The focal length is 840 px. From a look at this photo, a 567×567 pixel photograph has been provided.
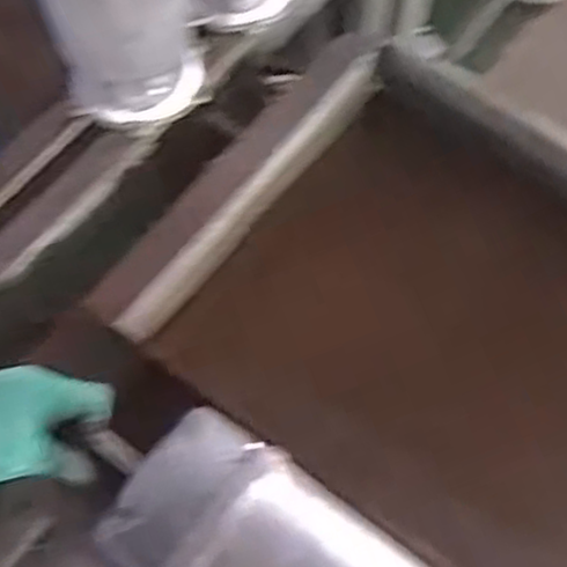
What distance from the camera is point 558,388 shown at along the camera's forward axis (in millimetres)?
1227

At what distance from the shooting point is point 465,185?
104.4 cm

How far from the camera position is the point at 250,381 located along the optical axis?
1.240 m

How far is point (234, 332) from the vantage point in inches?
46.91

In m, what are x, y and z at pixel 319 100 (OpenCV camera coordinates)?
(0.038, -0.190, 0.866)

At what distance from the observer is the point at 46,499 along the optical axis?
1289mm

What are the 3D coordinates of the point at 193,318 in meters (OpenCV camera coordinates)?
(-0.123, 0.049, 1.169)

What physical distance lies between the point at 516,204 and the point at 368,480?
50.7cm

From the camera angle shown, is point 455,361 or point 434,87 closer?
point 434,87

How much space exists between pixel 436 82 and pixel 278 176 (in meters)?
0.214

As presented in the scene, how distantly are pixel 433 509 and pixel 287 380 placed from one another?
0.325m

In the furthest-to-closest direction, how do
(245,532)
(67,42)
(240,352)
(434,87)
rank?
(240,352)
(434,87)
(67,42)
(245,532)

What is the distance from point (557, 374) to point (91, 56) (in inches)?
31.70

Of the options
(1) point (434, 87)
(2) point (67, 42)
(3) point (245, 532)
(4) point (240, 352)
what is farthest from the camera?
(4) point (240, 352)

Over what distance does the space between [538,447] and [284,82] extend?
28.31 inches

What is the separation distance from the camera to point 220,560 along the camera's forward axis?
0.558m

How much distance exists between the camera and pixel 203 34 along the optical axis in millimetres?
912

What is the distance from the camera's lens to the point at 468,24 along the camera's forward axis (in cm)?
184.2

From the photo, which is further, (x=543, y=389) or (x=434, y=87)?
(x=543, y=389)

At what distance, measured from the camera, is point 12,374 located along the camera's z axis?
2.118ft

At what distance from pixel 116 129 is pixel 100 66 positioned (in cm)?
9.0

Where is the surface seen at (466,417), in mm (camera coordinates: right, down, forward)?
(280, 203, 1267)
